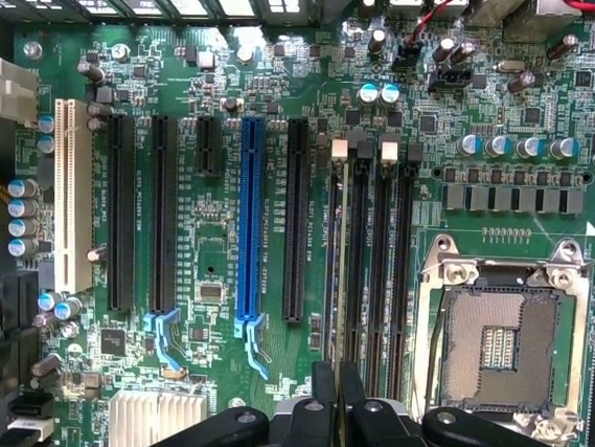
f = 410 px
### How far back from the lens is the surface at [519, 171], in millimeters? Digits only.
182

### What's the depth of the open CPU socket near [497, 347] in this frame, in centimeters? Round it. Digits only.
19

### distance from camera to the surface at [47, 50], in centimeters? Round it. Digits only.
19

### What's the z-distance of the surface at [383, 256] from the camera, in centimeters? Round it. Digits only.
19

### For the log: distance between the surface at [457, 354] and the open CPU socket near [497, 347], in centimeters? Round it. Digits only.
2

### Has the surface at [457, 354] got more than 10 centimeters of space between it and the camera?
yes

